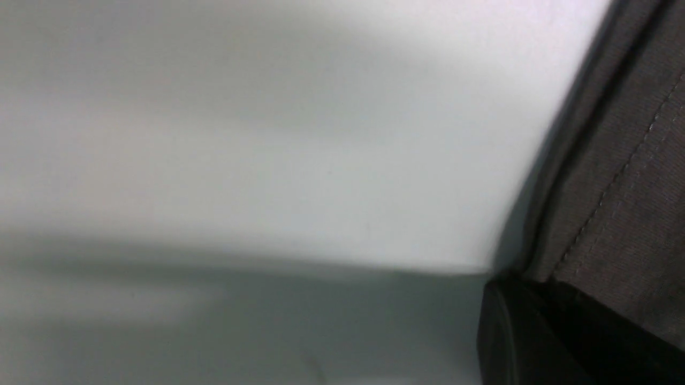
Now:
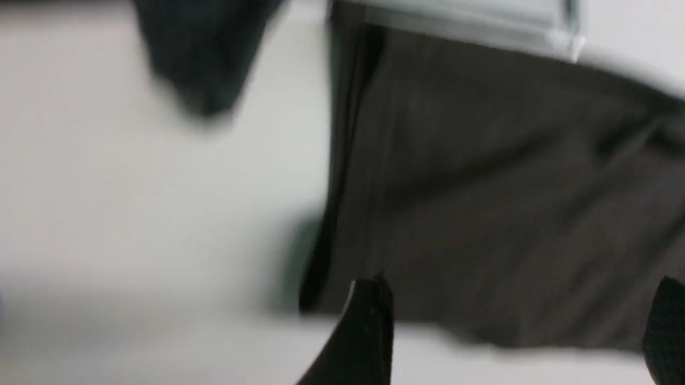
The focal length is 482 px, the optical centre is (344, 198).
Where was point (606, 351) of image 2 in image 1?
out of view
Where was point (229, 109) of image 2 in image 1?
out of view
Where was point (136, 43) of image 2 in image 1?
out of view
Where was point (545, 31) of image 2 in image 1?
out of view
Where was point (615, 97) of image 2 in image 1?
out of view
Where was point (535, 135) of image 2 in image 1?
out of view
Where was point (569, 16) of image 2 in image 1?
out of view
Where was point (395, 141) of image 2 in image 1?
out of view
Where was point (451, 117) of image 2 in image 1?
out of view
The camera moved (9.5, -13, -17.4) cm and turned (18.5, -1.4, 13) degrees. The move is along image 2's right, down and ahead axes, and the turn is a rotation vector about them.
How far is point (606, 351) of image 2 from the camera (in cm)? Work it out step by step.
In image 1: out of view, so can't triangulate
Depth: about 37.0 cm
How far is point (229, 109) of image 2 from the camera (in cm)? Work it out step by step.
In image 1: out of view, so can't triangulate
Depth: about 28.3 cm
